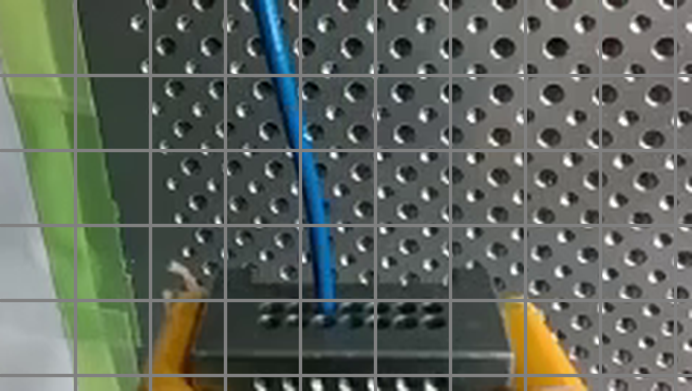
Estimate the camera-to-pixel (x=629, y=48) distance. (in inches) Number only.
13.3
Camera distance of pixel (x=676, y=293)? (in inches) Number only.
15.8
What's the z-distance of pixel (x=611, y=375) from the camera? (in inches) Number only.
17.1
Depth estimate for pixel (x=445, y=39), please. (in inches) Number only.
13.8
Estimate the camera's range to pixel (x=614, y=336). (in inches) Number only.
16.6
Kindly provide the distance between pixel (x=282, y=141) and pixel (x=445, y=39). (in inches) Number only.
3.4
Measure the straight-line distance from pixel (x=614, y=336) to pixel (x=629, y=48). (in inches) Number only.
5.9
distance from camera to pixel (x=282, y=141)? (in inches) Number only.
15.3
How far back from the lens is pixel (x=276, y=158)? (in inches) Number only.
15.6
